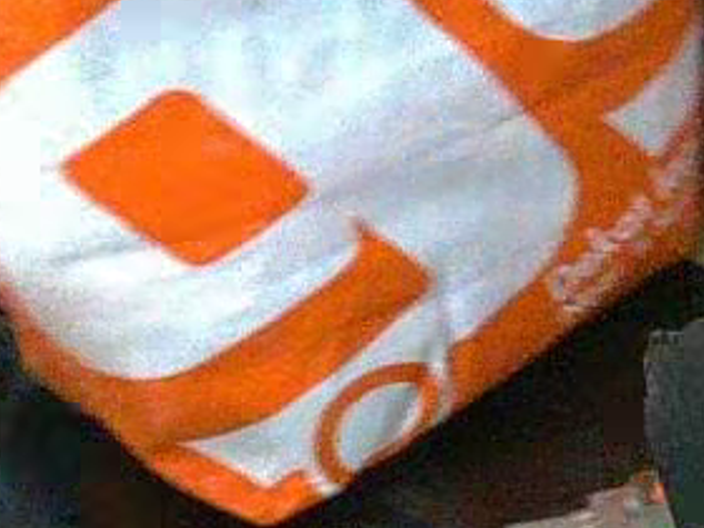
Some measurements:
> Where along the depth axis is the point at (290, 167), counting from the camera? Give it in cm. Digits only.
33.1
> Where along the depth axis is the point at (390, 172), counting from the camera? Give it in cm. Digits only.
34.9
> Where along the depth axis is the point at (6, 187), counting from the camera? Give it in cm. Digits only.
32.4
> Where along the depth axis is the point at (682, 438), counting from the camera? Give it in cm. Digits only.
9.6
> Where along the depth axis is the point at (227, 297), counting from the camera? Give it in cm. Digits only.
34.5
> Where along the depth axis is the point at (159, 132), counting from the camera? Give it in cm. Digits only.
31.1
